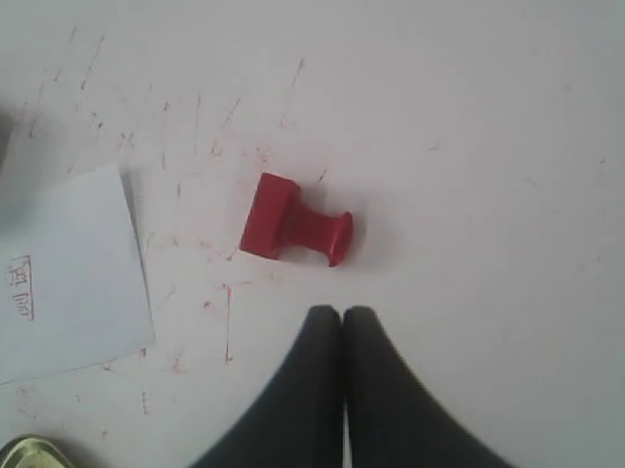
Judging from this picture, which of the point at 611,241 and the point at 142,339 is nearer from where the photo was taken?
the point at 611,241

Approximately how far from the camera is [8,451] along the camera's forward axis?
33.2 cm

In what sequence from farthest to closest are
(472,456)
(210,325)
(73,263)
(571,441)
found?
1. (73,263)
2. (210,325)
3. (571,441)
4. (472,456)

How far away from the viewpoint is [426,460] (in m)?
0.068

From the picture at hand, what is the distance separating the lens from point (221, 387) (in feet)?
1.006

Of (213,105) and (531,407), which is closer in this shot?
(531,407)

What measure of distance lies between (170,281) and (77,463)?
0.108 metres

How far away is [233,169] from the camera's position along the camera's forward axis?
0.324 meters

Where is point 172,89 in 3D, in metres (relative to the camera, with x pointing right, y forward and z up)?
(-0.082, 0.343, 0.085)

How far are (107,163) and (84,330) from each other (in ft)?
0.321

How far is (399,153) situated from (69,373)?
221mm

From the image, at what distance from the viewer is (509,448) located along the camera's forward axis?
26.2cm

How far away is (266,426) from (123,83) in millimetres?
319

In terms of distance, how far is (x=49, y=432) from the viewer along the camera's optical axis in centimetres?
33.1

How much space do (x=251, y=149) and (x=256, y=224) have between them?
0.054 metres

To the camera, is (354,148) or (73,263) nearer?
(354,148)

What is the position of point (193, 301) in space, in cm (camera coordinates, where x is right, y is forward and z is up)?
(-6.5, 31.9, -3.7)

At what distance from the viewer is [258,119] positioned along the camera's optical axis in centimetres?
32.5

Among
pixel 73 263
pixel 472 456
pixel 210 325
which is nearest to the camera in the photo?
pixel 472 456

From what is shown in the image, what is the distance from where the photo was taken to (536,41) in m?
0.288

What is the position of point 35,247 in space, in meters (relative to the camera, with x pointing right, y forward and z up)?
(-0.165, 0.353, -0.008)

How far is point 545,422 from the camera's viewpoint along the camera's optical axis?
26.0 cm
